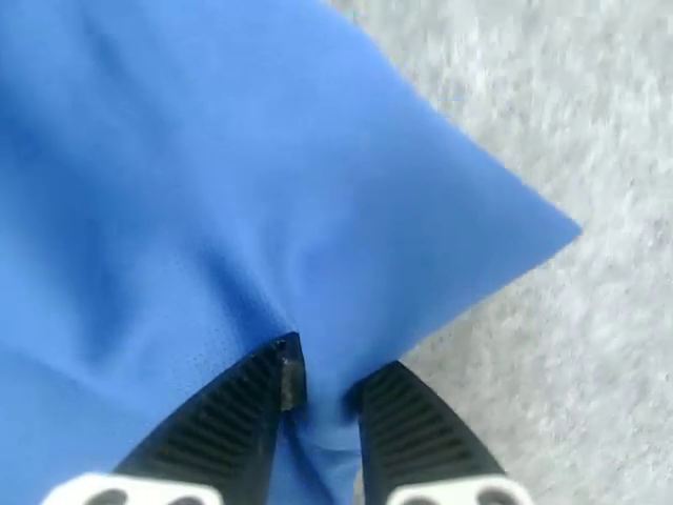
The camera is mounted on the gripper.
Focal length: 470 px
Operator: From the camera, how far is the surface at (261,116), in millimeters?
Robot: 118 mm.
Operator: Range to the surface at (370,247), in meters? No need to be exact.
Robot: 0.13 m.
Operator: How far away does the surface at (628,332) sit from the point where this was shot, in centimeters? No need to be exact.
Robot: 19 cm.
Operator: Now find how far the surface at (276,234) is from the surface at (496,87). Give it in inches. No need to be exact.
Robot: 3 in.
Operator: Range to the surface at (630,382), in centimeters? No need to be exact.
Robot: 19 cm.
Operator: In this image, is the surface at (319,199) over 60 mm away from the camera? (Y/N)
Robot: Y.
